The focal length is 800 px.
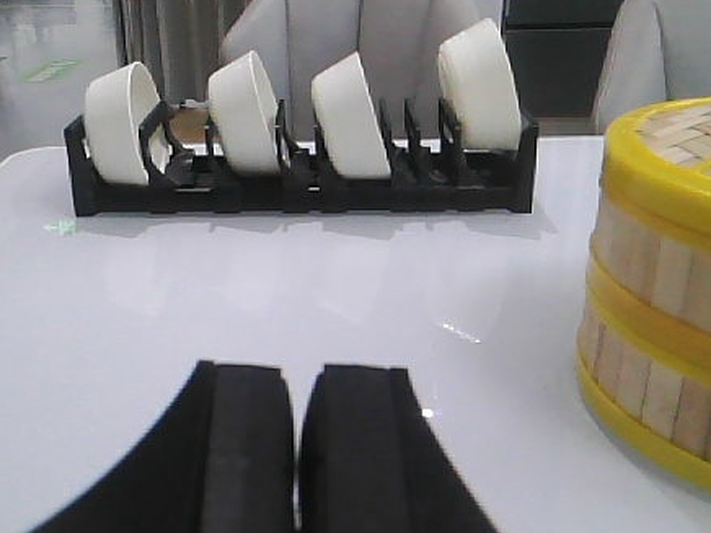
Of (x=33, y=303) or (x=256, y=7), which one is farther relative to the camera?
(x=256, y=7)

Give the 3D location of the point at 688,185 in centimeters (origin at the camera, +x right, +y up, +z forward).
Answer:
(14.2, 3.5, 35.5)

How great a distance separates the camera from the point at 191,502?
3.20 inches

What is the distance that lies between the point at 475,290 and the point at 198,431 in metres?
0.490

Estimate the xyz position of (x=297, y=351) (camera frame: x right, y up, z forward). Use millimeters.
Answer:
(-36, -53, 497)

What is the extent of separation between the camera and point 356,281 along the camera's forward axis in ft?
1.929

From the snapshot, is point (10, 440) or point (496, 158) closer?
point (10, 440)

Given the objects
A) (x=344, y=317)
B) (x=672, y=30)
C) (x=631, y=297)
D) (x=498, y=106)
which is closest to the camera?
(x=631, y=297)

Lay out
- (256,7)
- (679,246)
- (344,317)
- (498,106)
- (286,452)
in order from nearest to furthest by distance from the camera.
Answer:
(286,452) < (679,246) < (344,317) < (498,106) < (256,7)

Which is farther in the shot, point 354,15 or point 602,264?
point 354,15

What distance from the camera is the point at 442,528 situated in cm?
8.3

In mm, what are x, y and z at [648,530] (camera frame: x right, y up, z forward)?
(127, -115, 364)

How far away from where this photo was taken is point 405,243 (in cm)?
65.0

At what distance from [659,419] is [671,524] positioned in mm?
49

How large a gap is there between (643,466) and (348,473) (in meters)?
0.349

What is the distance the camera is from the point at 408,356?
1.617 feet

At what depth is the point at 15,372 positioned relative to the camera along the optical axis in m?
0.469

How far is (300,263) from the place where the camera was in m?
0.613

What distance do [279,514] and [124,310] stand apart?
48.2 centimetres

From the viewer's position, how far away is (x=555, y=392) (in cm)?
46.0

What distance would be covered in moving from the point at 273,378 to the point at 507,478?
1.007ft

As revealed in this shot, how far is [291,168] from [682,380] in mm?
415

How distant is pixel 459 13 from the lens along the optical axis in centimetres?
141.9
